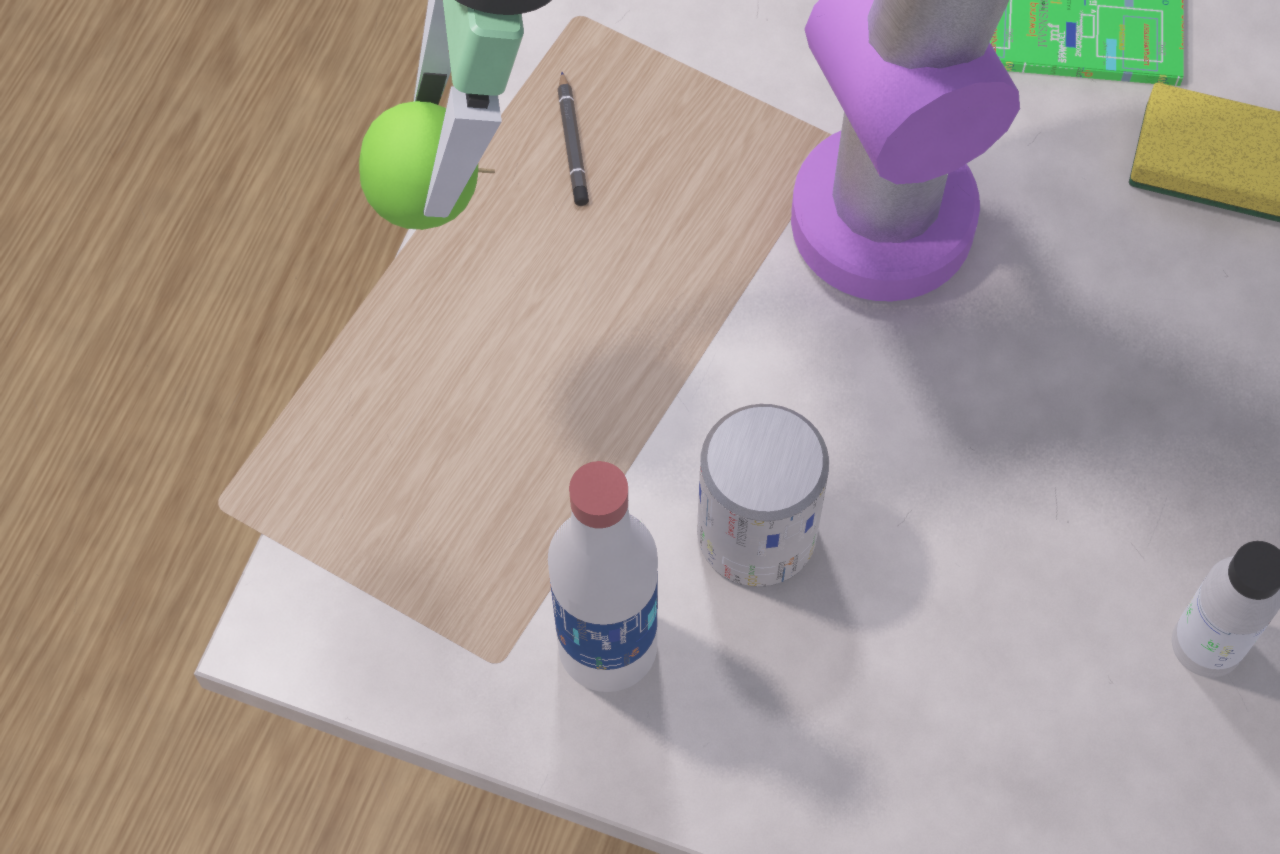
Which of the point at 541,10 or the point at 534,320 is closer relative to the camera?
the point at 534,320

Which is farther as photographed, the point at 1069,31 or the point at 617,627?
the point at 1069,31

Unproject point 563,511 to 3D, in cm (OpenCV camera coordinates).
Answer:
(-4.8, 5.3, 130.8)

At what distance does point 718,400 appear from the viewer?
134.1cm

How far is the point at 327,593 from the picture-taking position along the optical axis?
128.6cm

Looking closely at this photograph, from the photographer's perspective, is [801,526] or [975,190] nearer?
[801,526]

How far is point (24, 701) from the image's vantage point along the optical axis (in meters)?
2.174

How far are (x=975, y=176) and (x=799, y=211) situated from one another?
13.5cm

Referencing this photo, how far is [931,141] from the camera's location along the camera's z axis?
3.995ft

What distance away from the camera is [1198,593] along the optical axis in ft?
3.965

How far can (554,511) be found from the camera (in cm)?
130.8

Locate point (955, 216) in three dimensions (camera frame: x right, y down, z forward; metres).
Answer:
(0.204, -0.136, 1.359)

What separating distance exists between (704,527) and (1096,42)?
46.9 cm

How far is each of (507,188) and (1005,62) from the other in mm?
353

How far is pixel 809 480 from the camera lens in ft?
3.924

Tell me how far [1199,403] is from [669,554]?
13.90 inches

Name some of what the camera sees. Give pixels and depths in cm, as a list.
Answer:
- bottle (604, 583): 111.8 cm

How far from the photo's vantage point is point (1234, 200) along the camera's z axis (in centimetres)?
138.8
